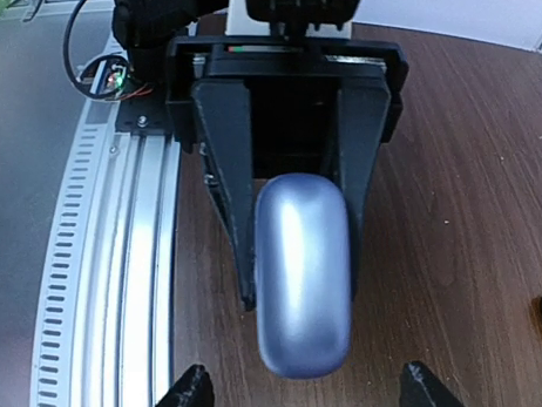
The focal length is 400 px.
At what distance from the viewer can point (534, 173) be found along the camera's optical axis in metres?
0.465

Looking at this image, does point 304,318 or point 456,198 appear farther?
point 456,198

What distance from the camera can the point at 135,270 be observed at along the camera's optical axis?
354 mm

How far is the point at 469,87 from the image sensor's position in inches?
21.30

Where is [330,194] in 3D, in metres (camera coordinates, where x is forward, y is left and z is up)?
(0.118, -0.018, 0.003)

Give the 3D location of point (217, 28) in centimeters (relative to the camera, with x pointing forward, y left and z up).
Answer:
(54.4, 8.2, 25.5)

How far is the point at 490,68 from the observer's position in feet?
1.898

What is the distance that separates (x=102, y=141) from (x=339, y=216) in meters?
0.378

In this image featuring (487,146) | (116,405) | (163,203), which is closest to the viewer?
(116,405)

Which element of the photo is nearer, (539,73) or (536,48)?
(539,73)

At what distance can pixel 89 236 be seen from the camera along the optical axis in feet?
1.192

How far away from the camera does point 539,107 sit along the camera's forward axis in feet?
1.783

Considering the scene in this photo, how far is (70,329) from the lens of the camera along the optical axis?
31.7 centimetres

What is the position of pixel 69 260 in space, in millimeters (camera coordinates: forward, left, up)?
(348, 193, -57)

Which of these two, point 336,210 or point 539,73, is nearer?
point 336,210

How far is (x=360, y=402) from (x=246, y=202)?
10.50 inches

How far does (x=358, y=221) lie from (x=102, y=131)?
0.386 meters

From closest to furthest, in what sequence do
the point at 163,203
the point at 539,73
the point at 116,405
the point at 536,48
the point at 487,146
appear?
1. the point at 116,405
2. the point at 163,203
3. the point at 487,146
4. the point at 539,73
5. the point at 536,48

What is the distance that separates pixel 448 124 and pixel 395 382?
1.122 ft

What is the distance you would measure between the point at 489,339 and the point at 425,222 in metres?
0.146

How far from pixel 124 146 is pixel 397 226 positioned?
1.012 feet

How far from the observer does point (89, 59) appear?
491mm

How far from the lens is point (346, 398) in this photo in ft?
1.026
